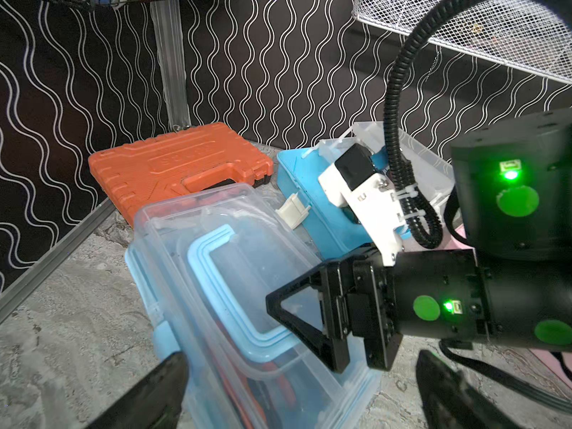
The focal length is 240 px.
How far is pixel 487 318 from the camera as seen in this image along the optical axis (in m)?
0.122

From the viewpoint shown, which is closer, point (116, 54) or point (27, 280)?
point (27, 280)

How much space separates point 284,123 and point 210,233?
429 mm

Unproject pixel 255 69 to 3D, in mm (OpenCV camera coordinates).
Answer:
(-70, -316, 550)

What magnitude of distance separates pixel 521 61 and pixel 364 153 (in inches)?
16.00

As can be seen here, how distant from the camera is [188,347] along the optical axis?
19.4 cm

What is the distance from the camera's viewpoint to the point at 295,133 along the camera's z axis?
2.066ft

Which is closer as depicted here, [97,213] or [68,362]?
[68,362]

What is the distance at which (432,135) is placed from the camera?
0.562m

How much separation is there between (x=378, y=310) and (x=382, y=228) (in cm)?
5.7

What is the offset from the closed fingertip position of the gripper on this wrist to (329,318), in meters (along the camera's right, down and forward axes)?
(0.020, 0.014, 0.054)

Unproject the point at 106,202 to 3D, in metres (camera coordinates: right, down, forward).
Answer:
(-0.308, -0.021, 0.439)

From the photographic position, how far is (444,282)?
5.30 inches

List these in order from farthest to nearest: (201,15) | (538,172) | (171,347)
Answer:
(201,15)
(171,347)
(538,172)

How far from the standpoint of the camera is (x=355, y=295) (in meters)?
0.150

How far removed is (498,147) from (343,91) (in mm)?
510

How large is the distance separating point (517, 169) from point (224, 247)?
9.42 inches

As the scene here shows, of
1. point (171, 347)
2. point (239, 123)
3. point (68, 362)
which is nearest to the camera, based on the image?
point (171, 347)

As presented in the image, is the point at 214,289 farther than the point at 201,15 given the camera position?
No

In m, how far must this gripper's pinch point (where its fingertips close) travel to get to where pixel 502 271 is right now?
0.108

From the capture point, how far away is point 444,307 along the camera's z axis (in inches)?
5.25

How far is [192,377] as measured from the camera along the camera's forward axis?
0.187 metres

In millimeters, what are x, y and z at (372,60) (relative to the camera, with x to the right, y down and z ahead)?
(187, -311, 492)

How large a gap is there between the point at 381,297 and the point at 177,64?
24.37 inches

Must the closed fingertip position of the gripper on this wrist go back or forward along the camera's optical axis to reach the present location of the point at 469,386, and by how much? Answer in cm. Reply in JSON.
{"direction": "back", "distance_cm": 2.9}

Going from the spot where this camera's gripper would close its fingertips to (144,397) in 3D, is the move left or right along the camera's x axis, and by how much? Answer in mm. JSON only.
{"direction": "left", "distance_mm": 47}

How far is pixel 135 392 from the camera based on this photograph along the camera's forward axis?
0.240ft
